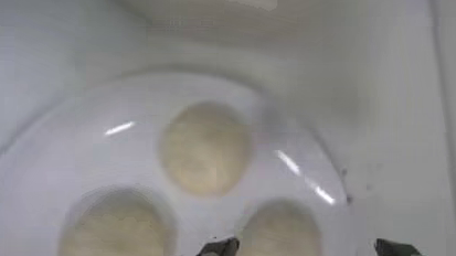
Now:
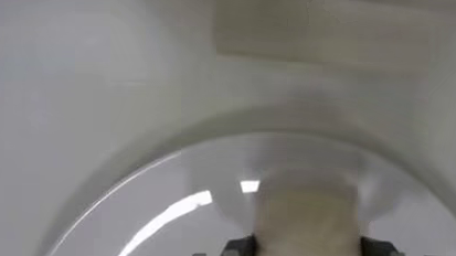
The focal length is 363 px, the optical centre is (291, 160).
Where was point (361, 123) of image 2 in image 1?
[269, 58]
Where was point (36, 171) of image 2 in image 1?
[18, 72]
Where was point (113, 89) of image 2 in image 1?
[84, 18]
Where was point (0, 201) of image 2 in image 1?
out of view
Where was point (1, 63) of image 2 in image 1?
out of view
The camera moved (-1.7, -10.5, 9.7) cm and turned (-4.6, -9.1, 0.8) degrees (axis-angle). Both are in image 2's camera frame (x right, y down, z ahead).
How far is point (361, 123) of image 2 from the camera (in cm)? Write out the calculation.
In image 1: (269, 58)
Lens distortion: small
Corrected for the turn = (269, 58) rotated by (4.6, 9.1, -0.8) degrees = (325, 25)
Shift in y = 25 − 123 = -98 px
Pixels from centre = 25 − 160 = -135 px
Depth = (focal length × move down − pixels from centre × move ahead) / shift = (363 × (-10.5) − (-135) × 9.7) / (-98) = (-3811.5 − (-1309.5)) / (-98) = -2502 / (-98) = 25.5 cm
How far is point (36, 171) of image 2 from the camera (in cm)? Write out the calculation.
In image 1: (18, 72)
Lens distortion: small
Corrected for the turn = (18, 72) rotated by (4.6, 9.1, -0.8) degrees = (93, 54)
Shift in y = 54 − 171 = -117 px
Pixels from centre = 54 − 160 = -106 px
Depth = (focal length × move down − pixels from centre × move ahead) / shift = (363 × (-10.5) − (-106) × 9.7) / (-117) = (-3811.5 − (-1028.2)) / (-117) = -2783.3 / (-117) = 23.8 cm
